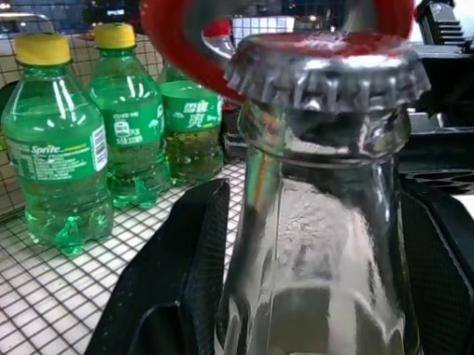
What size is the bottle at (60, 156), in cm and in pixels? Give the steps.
Real size ≈ 15.9 cm
Edge pixels: (30, 34), (82, 246)
Size in the image = sqrt((82 - 30)^2 + (246 - 34)^2) = 218 px
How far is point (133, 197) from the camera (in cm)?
34.1
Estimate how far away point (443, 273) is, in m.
0.069
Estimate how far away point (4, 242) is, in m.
0.296
